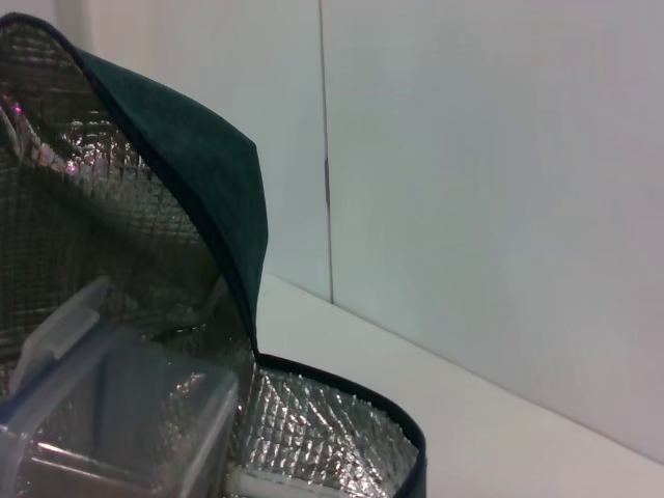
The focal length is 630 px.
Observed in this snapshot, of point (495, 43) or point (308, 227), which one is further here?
point (308, 227)

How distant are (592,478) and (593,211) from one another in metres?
0.140

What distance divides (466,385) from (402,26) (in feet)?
0.787

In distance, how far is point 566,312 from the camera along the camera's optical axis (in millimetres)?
359

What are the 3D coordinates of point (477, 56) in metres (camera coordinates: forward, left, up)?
(0.362, -0.079, 0.111)

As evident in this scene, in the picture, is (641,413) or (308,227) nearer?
(641,413)

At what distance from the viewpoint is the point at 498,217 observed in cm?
38.2

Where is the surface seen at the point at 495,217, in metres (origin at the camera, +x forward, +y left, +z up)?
(0.383, -0.095, 0.020)

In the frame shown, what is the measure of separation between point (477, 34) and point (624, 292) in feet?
0.531

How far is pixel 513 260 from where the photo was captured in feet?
1.252

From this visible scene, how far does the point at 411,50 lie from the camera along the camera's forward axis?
15.94 inches

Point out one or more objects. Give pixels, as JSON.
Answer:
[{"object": "lunch box", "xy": [94, 415]}]

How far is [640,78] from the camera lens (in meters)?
0.289

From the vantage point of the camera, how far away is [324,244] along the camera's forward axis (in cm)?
55.2

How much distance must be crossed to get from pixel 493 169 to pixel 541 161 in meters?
0.034

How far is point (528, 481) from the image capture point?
0.335m

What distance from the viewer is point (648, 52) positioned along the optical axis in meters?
0.282
